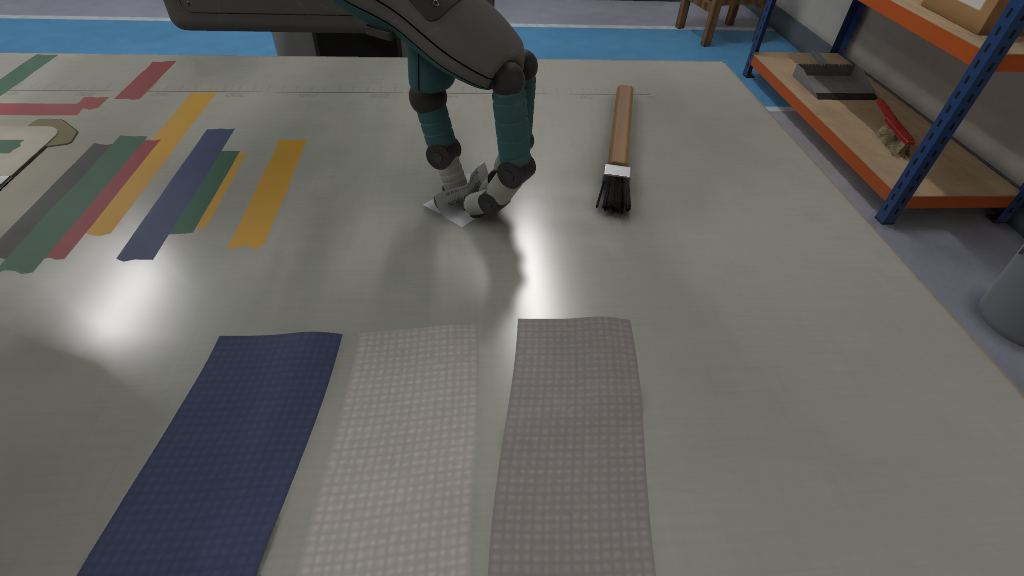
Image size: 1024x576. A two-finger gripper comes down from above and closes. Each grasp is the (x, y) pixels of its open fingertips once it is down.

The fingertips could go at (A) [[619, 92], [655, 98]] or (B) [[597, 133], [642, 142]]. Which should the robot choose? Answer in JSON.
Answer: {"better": "B", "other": "off_balance"}

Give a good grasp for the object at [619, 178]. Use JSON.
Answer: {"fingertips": [[591, 141], [645, 148]]}

